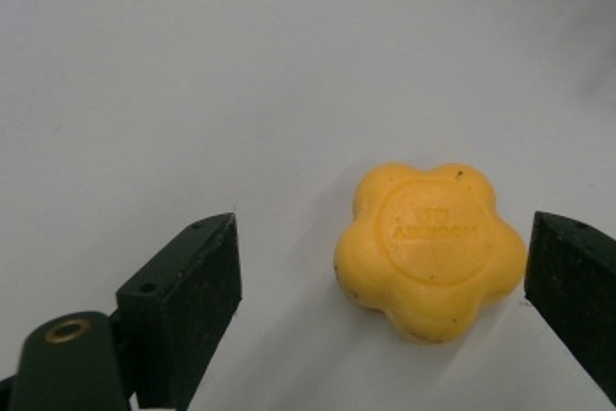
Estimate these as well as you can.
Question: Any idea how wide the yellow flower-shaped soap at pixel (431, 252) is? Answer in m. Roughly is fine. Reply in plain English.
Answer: About 0.06 meters.

